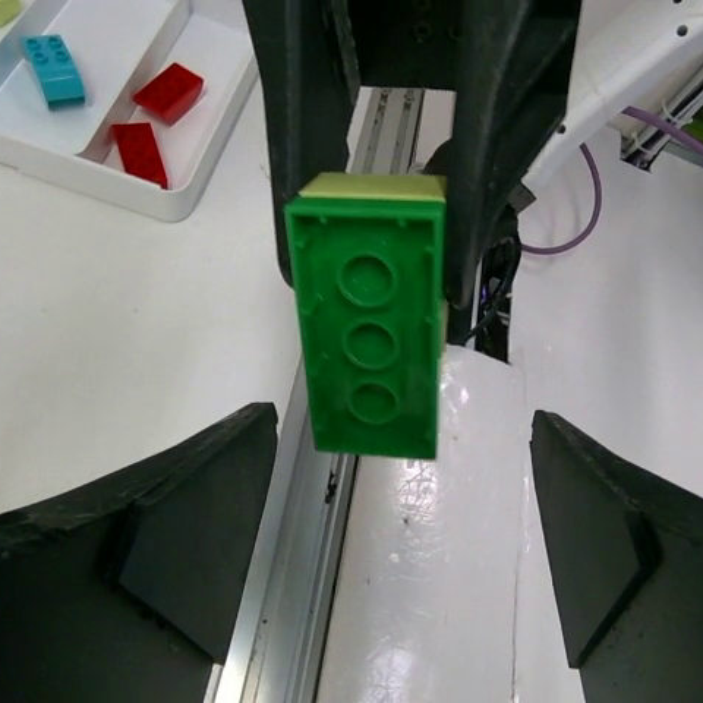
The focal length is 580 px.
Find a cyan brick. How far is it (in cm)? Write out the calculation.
Location: (56, 71)
Endpoints: (36, 78), (73, 61)
Apparent span = sqrt((73 - 36)**2 + (78 - 61)**2) = 41 px
Physical span ~ 3.3 cm
Depth = focal length * physical span / apparent span = 580 * 3.3 / 41 = 46.7 cm
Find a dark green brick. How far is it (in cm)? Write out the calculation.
Location: (368, 330)
Endpoints: (299, 316), (444, 316)
Apparent span = 444 - 299 = 145 px
Physical span ~ 3.2 cm
Depth = focal length * physical span / apparent span = 580 * 3.2 / 145 = 12.8 cm
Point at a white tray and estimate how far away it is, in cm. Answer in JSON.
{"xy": [217, 139], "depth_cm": 52.8}
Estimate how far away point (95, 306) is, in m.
0.448
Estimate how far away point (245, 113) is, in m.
0.579
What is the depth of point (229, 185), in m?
0.537
